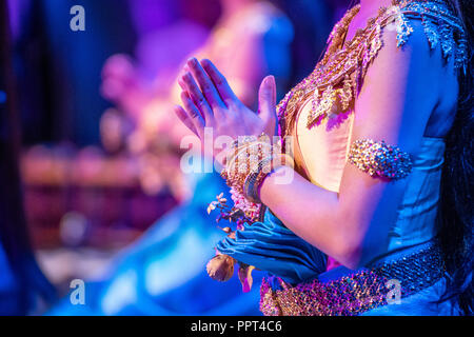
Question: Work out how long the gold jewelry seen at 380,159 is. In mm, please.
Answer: I'd put the gold jewelry seen at 380,159 at 72 millimetres.

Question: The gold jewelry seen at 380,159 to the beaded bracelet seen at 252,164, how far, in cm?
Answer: Best guess: 15.7 centimetres.

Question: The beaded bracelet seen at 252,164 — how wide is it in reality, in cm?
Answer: Around 5.5 centimetres across.

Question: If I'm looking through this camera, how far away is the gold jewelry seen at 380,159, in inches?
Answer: Its depth is about 28.3 inches.

